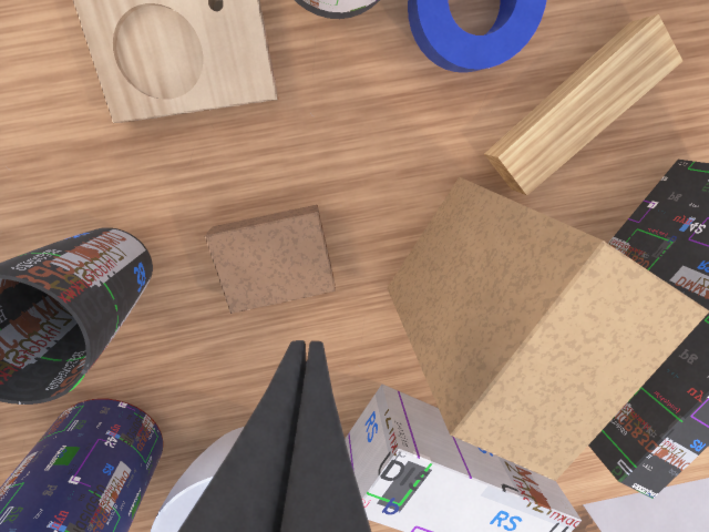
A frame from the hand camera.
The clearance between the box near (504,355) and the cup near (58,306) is 0.127 meters.
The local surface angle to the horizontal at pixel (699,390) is 89°.
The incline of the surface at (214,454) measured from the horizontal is 75°.
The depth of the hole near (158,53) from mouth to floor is 0.004 meters.
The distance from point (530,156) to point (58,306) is 0.249 meters.
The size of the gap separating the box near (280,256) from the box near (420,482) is 0.081 meters.
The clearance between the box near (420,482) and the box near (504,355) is 0.059 meters.
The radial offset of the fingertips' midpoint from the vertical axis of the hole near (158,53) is 0.100 meters.
